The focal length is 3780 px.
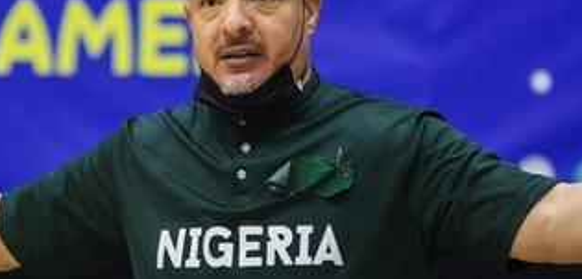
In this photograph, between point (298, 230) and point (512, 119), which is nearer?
point (298, 230)

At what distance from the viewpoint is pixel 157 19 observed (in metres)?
9.47

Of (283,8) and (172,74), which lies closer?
(283,8)

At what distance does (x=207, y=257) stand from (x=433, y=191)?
15.5 inches

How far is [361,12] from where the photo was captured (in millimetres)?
9260

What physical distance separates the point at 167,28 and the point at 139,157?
9.10 feet

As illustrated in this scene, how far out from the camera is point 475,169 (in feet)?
20.7

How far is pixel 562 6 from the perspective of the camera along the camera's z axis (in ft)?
29.9

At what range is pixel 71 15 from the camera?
9.55 m

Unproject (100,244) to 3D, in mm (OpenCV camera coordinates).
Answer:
(-352, 195, 6990)

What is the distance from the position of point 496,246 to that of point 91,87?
3.41 m

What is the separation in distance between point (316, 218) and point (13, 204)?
948 mm

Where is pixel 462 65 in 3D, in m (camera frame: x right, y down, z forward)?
(0.42, -0.18, 9.14)

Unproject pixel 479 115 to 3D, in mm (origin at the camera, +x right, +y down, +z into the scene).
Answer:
(454, -58, 9112)

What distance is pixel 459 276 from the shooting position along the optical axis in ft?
33.1

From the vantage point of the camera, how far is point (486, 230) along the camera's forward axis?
6.24 meters

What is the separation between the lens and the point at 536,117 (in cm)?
905

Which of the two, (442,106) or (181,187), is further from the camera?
(442,106)

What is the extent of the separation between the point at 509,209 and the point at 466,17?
298 centimetres

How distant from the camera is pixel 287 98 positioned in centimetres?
661

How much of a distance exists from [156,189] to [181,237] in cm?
20
